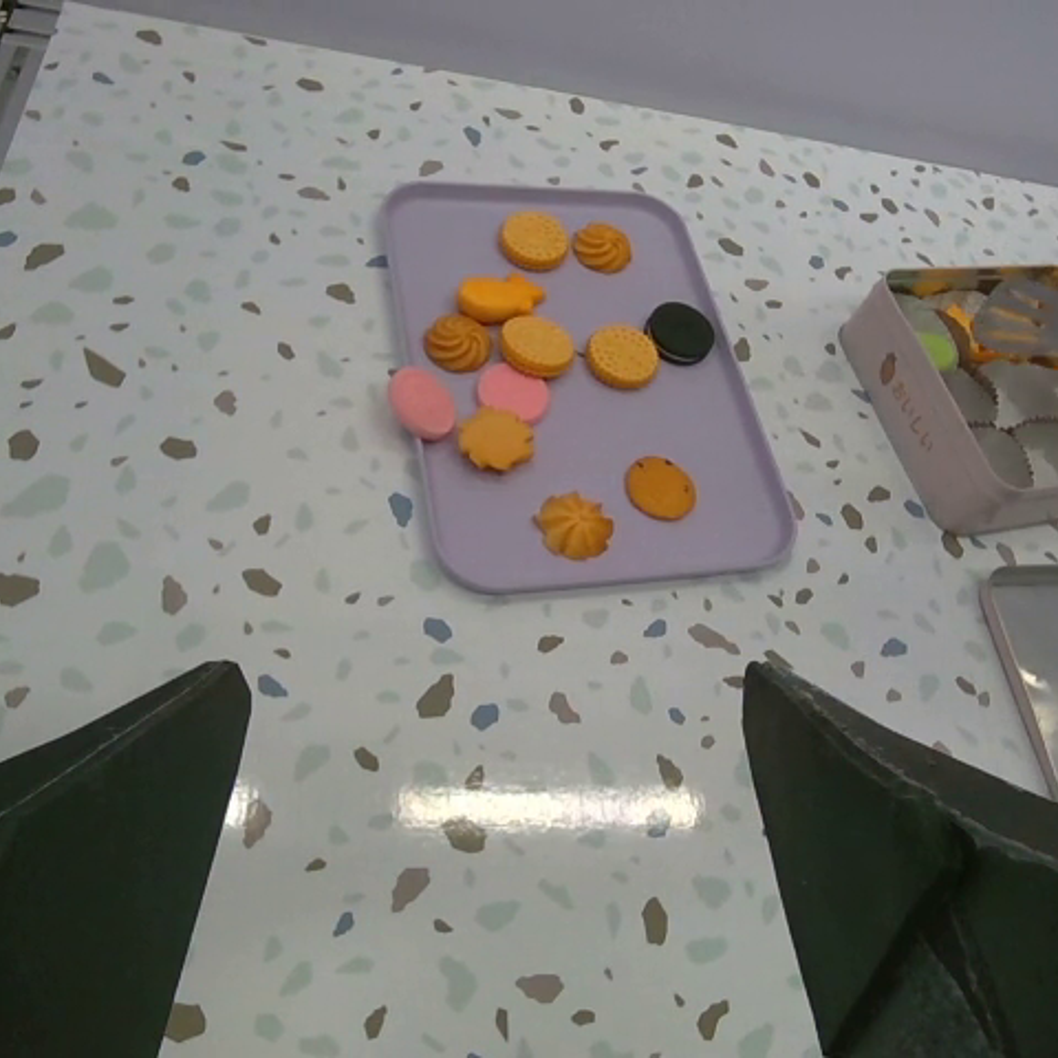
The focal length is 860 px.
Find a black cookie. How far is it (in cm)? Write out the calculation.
Position in the image: (684, 336)
Edge pixels: (648, 318), (710, 349)
Apparent span = sqrt((710 - 648)^2 + (349 - 318)^2) = 69 px
Physical span ≈ 4.5 cm
Distance = focal length * physical span / apparent span = 860 * 4.5 / 69 = 56.1 cm
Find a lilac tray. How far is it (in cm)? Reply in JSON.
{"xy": [693, 417], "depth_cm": 55.1}
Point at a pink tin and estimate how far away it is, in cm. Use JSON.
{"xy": [968, 501], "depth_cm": 53.2}
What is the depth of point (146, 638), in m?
0.41
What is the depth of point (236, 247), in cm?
53.6
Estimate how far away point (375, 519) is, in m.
0.47
